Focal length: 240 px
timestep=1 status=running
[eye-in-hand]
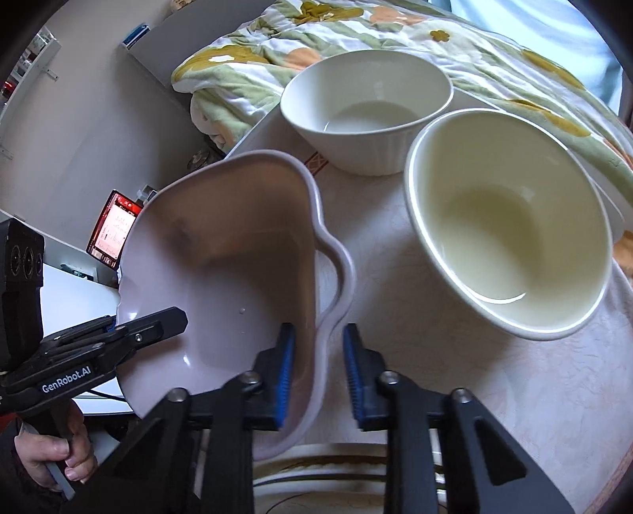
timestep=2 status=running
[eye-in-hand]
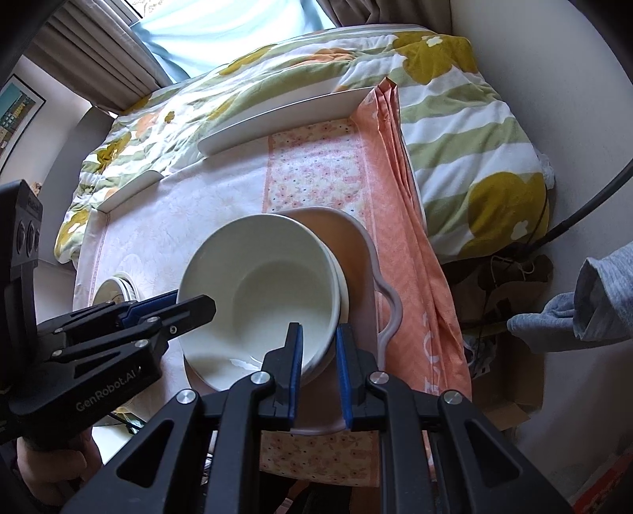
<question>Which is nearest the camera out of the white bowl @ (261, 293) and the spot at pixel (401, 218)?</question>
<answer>white bowl @ (261, 293)</answer>
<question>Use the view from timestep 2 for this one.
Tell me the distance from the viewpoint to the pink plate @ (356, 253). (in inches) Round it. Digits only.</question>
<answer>6</answer>
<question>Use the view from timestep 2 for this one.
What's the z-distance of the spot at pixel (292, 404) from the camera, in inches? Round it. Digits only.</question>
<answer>3</answer>
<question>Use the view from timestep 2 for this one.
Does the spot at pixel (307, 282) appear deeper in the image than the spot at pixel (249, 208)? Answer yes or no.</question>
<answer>No</answer>
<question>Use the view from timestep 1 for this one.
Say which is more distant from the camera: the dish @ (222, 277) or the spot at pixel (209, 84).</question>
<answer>spot at pixel (209, 84)</answer>
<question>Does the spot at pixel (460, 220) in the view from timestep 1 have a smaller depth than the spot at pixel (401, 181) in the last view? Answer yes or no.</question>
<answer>Yes</answer>
